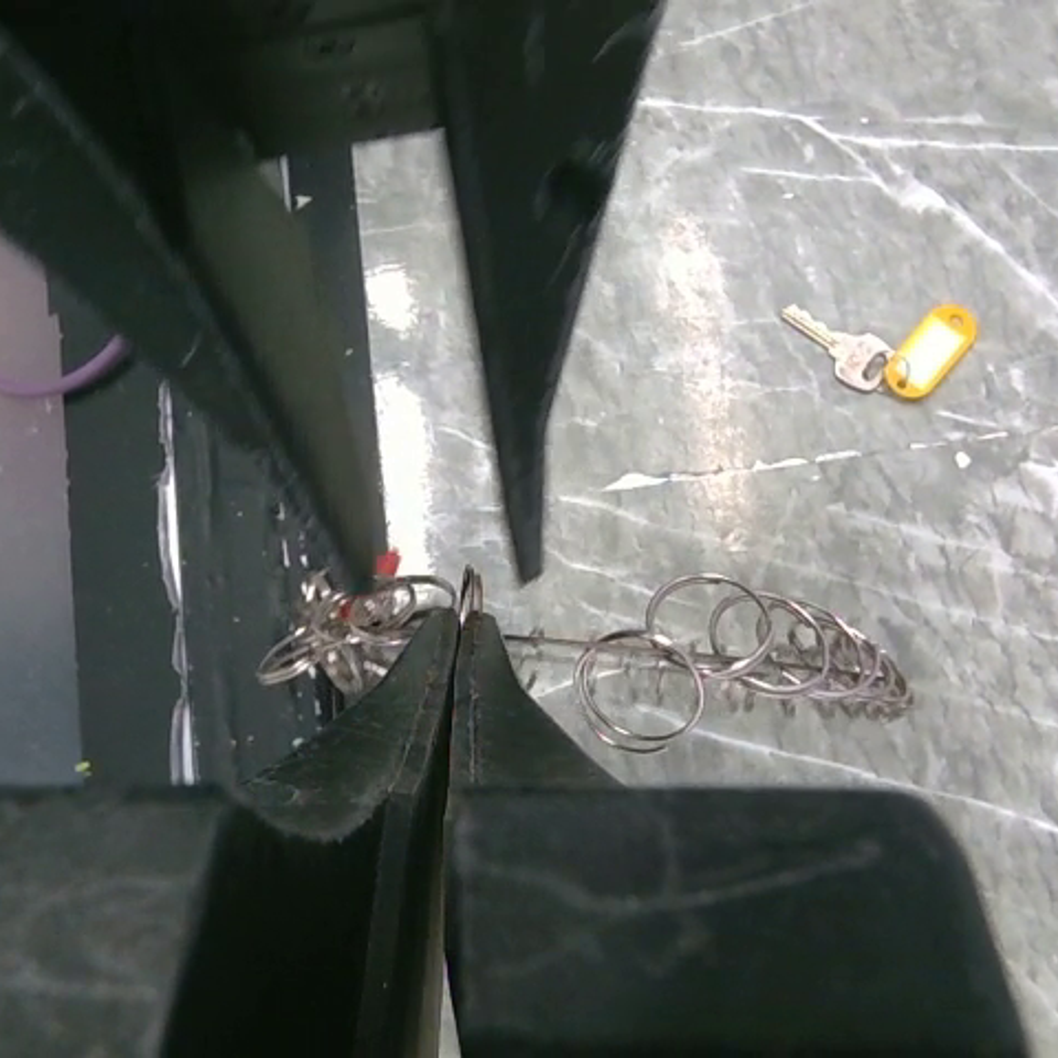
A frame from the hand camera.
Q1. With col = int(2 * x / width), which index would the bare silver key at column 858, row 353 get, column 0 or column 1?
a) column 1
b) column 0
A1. a) column 1

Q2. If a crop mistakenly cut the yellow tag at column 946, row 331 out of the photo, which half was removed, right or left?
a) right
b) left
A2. a) right

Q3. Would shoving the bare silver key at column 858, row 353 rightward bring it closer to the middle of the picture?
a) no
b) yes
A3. a) no

